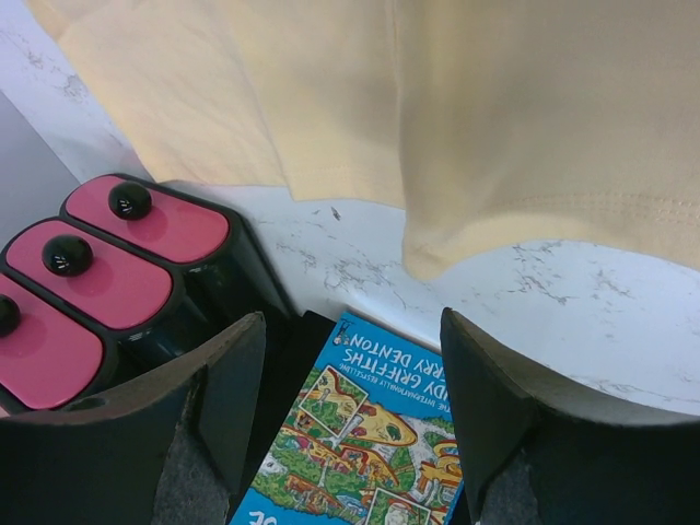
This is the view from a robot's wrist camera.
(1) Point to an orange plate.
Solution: no orange plate visible
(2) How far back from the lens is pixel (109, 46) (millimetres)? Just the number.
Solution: 246
